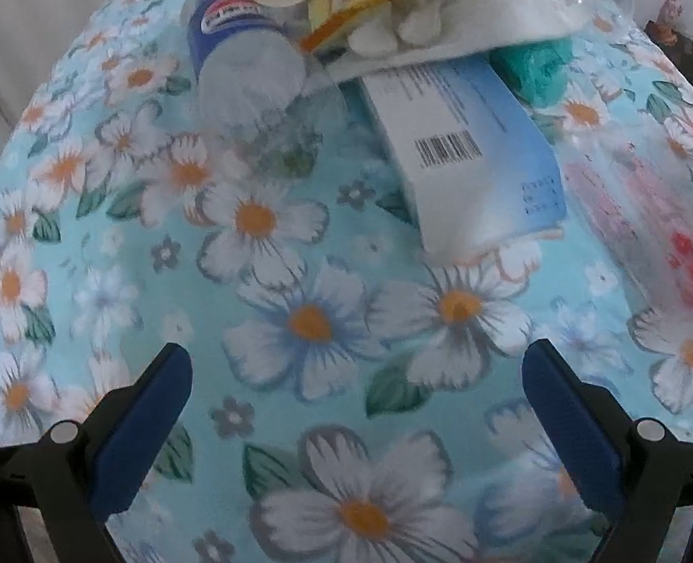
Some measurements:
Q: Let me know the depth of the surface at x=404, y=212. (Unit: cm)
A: 19.5 centimetres or so.
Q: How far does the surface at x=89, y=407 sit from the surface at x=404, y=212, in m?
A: approx 0.181 metres
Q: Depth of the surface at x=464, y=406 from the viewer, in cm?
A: It's 14.9 centimetres away.
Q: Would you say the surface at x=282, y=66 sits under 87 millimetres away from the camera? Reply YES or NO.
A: NO
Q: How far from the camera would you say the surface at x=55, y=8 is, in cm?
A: I'd say 75.3 centimetres.
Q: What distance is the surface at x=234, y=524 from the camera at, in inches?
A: Around 5.2 inches.
